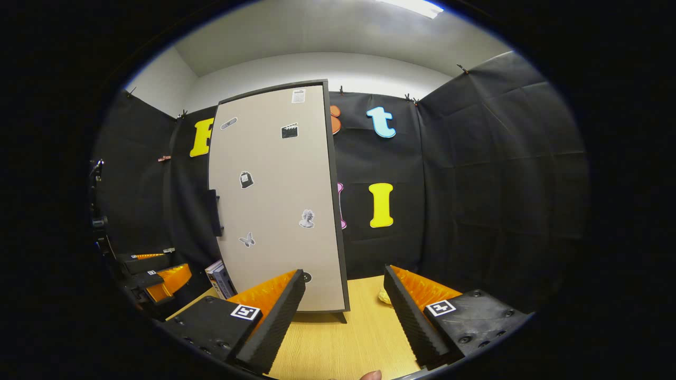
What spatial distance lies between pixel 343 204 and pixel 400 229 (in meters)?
0.408

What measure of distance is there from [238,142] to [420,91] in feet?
4.533

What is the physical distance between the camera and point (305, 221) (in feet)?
1.280

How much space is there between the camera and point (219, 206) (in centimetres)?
36.3

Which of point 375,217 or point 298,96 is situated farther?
point 375,217

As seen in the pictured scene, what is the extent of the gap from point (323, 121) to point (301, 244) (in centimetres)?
34.9

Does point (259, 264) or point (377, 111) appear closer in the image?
point (259, 264)

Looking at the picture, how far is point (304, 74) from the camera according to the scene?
3.061 feet

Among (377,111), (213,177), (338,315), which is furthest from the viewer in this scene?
(377,111)

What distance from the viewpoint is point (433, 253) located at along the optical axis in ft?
2.942

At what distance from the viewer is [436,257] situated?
0.865m

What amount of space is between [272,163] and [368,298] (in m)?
0.700

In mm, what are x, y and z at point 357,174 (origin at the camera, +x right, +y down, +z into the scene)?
(100, -121, 932)

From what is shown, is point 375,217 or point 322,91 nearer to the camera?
point 322,91

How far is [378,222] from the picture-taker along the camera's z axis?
969 mm

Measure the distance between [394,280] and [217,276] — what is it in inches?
24.68

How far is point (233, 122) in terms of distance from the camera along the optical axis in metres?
0.364

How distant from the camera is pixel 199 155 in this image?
27.71 inches

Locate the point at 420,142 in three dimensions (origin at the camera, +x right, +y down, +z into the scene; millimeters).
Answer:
(535, -390, 985)

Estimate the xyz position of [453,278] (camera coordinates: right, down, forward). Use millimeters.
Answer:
(646, 541, 686)

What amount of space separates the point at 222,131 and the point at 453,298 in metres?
0.559

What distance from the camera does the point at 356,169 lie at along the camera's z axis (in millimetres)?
930

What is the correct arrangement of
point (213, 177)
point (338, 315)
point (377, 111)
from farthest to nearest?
point (377, 111), point (338, 315), point (213, 177)
